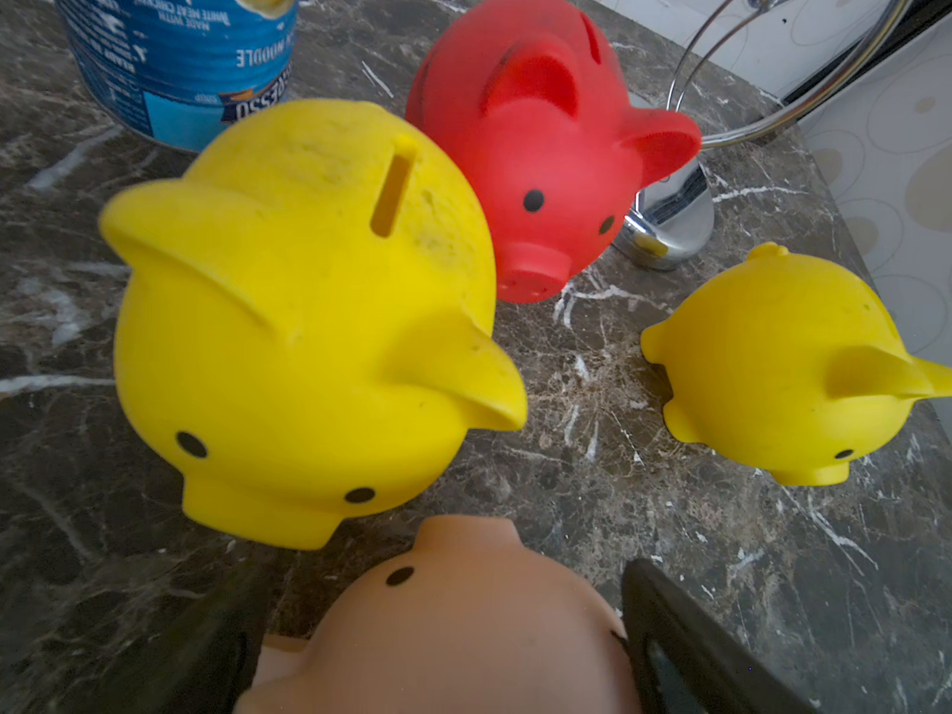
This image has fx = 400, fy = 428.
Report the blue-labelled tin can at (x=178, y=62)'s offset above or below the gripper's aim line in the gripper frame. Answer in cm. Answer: 11.1 up
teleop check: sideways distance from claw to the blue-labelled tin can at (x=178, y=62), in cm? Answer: 9.3 to the left
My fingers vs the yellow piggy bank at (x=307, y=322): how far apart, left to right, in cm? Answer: 2.5 to the left
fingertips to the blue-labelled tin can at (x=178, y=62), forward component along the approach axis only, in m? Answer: 0.108
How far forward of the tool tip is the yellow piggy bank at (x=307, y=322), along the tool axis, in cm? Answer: 0.8
